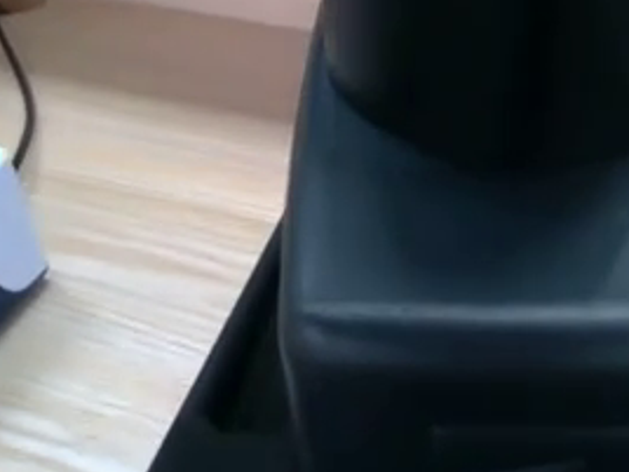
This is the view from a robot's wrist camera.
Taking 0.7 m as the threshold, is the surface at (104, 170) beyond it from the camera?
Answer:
No.
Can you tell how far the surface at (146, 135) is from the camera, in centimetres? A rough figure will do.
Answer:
It's about 46 cm away.
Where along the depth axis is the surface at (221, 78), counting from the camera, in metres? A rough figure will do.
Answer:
The surface at (221, 78) sits about 0.52 m away.
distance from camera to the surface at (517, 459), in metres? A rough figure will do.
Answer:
I'd say 0.06 m.
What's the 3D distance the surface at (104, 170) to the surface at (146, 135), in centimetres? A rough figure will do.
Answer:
That's roughly 4 cm.
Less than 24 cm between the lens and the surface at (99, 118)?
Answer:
No.
